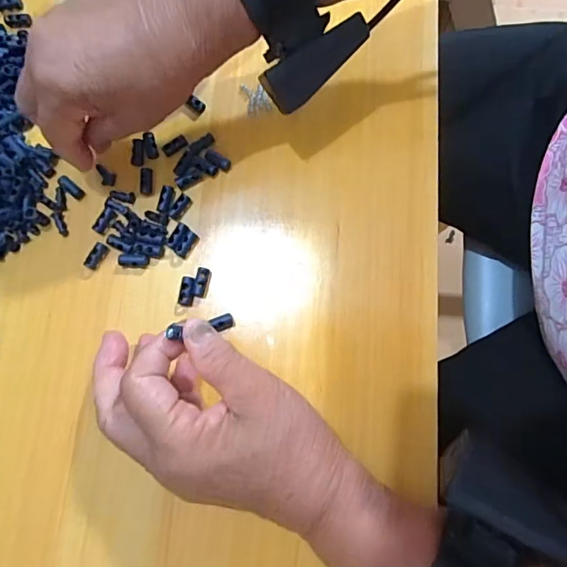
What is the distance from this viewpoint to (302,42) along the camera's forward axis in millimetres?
276

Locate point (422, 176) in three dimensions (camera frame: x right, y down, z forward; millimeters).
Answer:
(98, -75, 324)

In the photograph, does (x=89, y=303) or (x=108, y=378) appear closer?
(x=108, y=378)

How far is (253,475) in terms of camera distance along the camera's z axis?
240 mm

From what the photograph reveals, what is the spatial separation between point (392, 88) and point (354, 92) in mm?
28

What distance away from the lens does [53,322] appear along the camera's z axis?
1.098 ft

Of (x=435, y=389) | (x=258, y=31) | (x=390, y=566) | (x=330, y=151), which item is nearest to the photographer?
(x=390, y=566)

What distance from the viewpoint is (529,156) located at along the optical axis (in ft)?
1.20

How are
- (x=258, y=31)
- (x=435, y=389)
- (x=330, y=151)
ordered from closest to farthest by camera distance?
1. (x=258, y=31)
2. (x=435, y=389)
3. (x=330, y=151)

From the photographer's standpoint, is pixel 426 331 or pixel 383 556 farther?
pixel 426 331

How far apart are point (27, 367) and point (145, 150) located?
16.3cm

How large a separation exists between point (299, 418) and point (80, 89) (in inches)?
8.00

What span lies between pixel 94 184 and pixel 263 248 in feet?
0.42

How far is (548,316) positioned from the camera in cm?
30.3

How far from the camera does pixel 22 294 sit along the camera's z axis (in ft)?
1.11

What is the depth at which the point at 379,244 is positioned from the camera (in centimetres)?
32.8

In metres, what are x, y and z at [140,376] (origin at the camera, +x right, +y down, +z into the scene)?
(-0.071, 0.046, 0.257)

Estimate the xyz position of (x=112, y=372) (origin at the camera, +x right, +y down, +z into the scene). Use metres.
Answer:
(-0.093, 0.048, 0.282)

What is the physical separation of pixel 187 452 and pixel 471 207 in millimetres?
305

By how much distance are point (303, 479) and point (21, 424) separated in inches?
7.74

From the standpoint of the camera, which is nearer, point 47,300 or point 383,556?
point 383,556

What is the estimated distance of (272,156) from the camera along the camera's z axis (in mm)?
336

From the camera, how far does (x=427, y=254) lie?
324 mm
